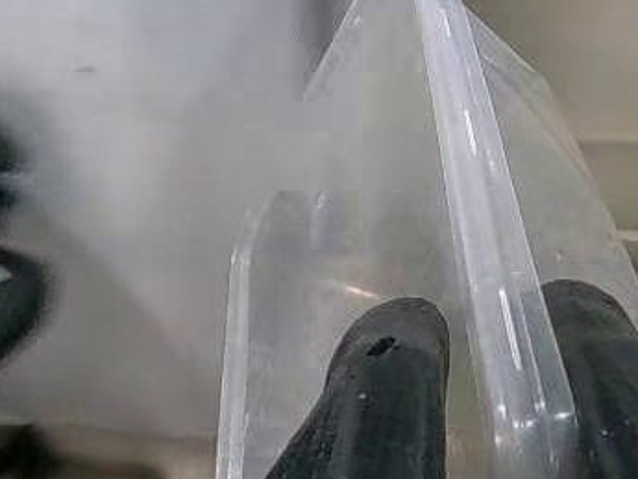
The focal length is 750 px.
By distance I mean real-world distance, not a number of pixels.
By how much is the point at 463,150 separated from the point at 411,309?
2.5 centimetres

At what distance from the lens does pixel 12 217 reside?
3.686 feet

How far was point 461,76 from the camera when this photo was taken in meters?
0.106

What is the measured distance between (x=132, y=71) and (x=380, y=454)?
97.9 cm

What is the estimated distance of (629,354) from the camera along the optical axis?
6.8cm

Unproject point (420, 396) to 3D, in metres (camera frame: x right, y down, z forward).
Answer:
(0.009, 0.014, 0.066)

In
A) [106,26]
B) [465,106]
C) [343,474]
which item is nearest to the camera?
[343,474]

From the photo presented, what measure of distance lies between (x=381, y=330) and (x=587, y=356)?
21mm

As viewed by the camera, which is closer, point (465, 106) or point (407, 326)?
point (407, 326)

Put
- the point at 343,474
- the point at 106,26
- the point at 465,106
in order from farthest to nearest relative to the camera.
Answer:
the point at 106,26 → the point at 465,106 → the point at 343,474

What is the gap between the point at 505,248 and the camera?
0.083 m

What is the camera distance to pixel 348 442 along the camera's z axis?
0.207ft

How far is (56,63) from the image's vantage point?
100.9cm

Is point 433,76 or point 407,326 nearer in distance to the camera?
point 407,326

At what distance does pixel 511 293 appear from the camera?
0.079m

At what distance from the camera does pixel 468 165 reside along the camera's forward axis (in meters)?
0.093

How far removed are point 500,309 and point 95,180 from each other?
3.397 feet

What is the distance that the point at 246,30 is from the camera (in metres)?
0.928

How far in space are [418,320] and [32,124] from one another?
105.9 centimetres

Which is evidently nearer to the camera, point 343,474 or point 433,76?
point 343,474

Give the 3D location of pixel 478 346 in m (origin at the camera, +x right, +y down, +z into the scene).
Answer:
(0.016, 0.011, 0.076)

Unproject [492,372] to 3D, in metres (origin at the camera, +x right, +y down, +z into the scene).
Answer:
(0.017, 0.013, 0.073)

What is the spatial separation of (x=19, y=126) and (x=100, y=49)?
0.169m
